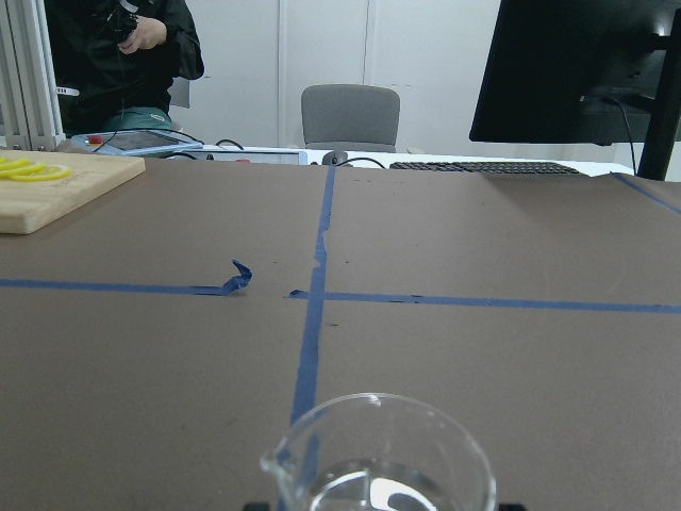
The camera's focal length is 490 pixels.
Question: Can you tell me whether the spot at (x=429, y=278) or the spot at (x=235, y=431) is closer to the camera?
Answer: The spot at (x=235, y=431)

Question: Depth to the spot at (x=659, y=200), please. Measure in inches. A rough figure will do.
Answer: Approximately 24 inches

Question: If I'm looking through this camera, how far away is the spot at (x=328, y=367)? Measure in inches. A rough figure will do.
Answer: Approximately 10 inches

Question: Is the spot at (x=583, y=373) more than 14 inches from where the picture was taken? Reply YES or NO.
Answer: NO

Question: Who is nearer to the camera, the spot at (x=596, y=21) or the spot at (x=87, y=274)?
Answer: The spot at (x=87, y=274)

Question: For the log: distance between the spot at (x=583, y=373) and the spot at (x=235, y=431)? Measure in inches. A rough figure will do.
Answer: Approximately 7 inches

